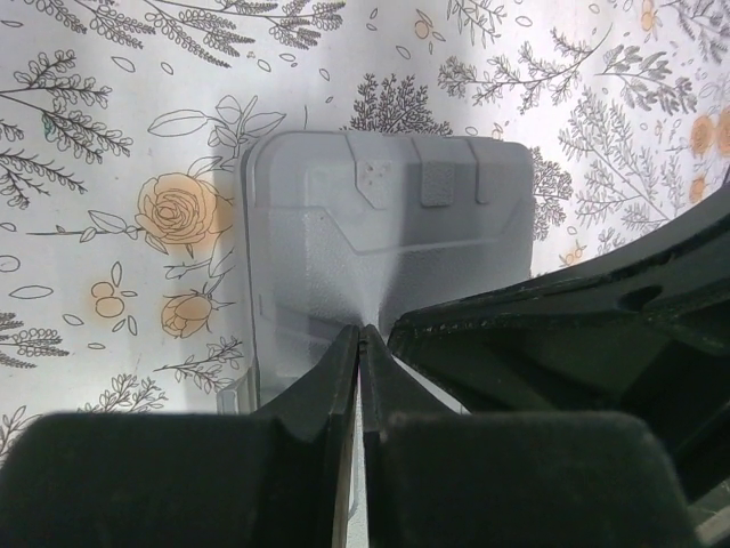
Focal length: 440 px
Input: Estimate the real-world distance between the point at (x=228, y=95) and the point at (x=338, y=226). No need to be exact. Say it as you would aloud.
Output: three inches
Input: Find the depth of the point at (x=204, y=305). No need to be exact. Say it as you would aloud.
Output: seven inches
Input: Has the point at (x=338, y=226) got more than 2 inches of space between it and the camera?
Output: yes
